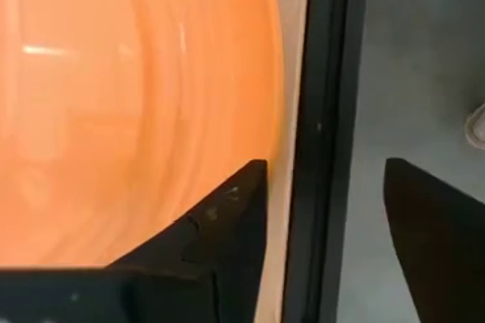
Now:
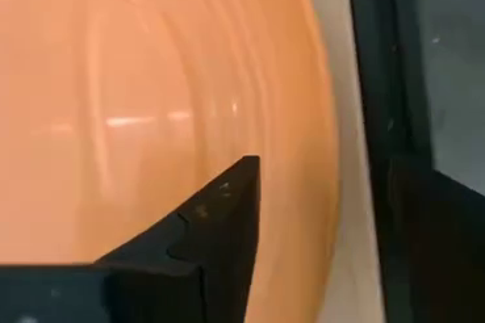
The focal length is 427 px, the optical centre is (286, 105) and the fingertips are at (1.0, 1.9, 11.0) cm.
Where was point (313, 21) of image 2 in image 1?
[273, 22]
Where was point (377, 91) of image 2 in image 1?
[314, 95]
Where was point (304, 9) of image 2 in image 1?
[266, 9]
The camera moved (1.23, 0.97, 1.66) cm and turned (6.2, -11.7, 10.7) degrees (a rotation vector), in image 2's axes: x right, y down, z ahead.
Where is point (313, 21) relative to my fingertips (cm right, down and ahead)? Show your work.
In image 1: (273, 22)
Lens distortion: small
With the camera's turn undone = (273, 22) rotated by (-6.2, 11.7, -10.7) degrees = (349, 64)
Shift in y = 64 - 21 = 43 px
Pixels from centre = 64 - 105 = -41 px
Depth = (focal length × move down - pixels from centre × move ahead) / shift = (427 × 0.97 - (-41) × 1.66) / 43 = (414.19 - (-68.06)) / 43 = 482.25 / 43 = 11.2 cm
Right of the camera = (x - centre x) × depth / focal length = (313 - 286) × 11.2 / 427 = 0.7 cm
Down from the camera = (y - centre y) × depth / focal length = (21 - 105) × 11.2 / 427 = -2.2 cm
Offset = (right, down, depth) - fingertips = (0.7, -2.2, 11.2) - (1.0, 1.9, 11.0) = (-0.3, -4.1, 0.2) cm
Between the fingers? no
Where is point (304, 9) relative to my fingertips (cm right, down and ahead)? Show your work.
In image 1: (266, 9)
Lens distortion: small
With the camera's turn undone = (266, 9) rotated by (-6.2, 11.7, -10.7) degrees = (340, 53)
Shift in y = 53 - 9 = 44 px
Pixels from centre = 53 - 105 = -52 px
Depth = (focal length × move down - pixels from centre × move ahead) / shift = (427 × 0.97 - (-52) × 1.66) / 44 = (414.19 - (-86.32)) / 44 = 500.51 / 44 = 11.4 cm
Right of the camera = (x - centre x) × depth / focal length = (304 - 286) × 11.4 / 427 = 0.5 cm
Down from the camera = (y - centre y) × depth / focal length = (9 - 105) × 11.4 / 427 = -2.6 cm
Offset = (right, down, depth) - fingertips = (0.5, -2.6, 11.4) - (1.0, 1.9, 11.0) = (-0.5, -4.5, 0.4) cm
Between the fingers? no
